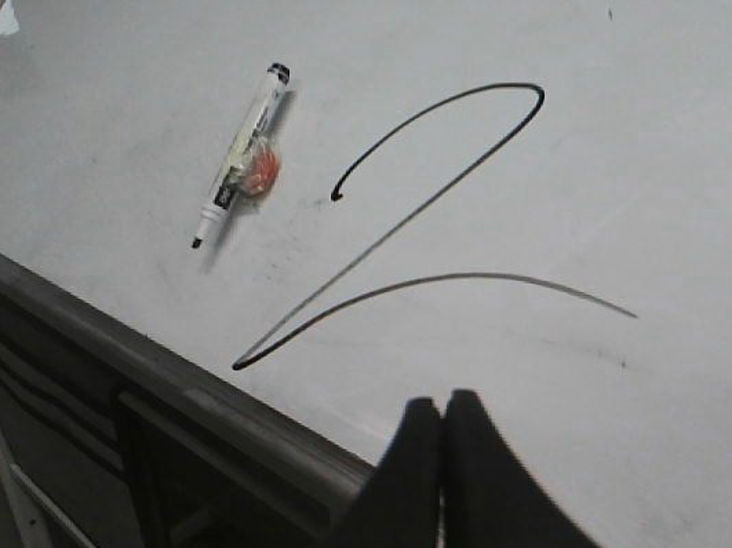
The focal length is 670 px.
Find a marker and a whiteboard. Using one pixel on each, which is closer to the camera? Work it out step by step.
Marker: at (224, 192), depth ~ 43.8 cm
Whiteboard: at (689, 182), depth ~ 30.4 cm
Compare the depths: 30.4 < 43.8
Answer: whiteboard
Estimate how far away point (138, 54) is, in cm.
59.8
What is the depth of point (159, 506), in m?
0.654
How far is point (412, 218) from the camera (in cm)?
37.8
